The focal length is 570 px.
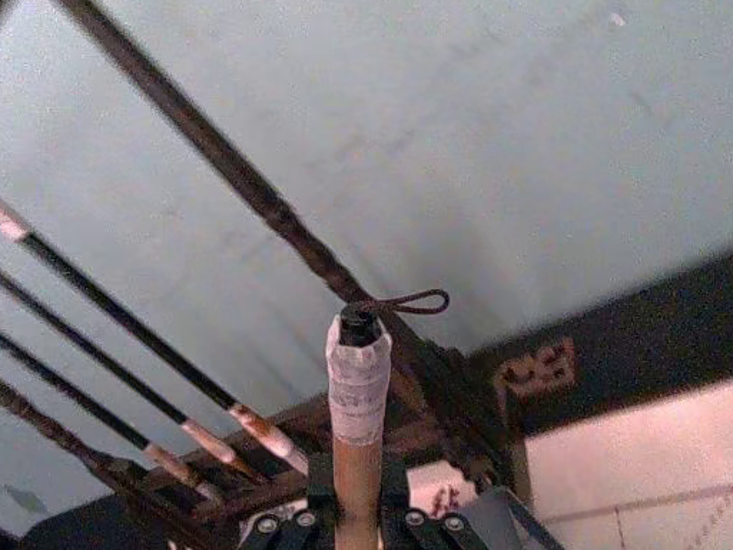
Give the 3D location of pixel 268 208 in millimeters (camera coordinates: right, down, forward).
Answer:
(-41, -28, 235)

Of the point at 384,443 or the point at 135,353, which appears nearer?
the point at 384,443

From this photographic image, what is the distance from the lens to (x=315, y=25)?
0.298 meters

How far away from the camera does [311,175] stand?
0.357m

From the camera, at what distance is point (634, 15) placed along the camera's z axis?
27.6 centimetres

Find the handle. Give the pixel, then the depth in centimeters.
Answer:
(358, 496), 15.3 centimeters

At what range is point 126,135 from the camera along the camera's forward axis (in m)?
0.359

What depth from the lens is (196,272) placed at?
16.85 inches

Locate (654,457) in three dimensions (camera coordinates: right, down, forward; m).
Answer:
(0.138, 0.088, 0.276)

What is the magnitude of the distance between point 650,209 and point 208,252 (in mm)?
293

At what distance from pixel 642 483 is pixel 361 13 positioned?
26.9cm

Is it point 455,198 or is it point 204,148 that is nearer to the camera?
point 204,148

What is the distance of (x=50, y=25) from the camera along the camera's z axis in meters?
0.319

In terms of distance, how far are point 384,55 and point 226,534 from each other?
0.364 meters

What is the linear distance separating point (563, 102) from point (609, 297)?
13.8 centimetres

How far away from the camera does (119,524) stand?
24.37 inches

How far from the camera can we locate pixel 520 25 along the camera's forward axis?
0.286 meters

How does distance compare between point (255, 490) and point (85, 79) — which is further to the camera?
point (255, 490)
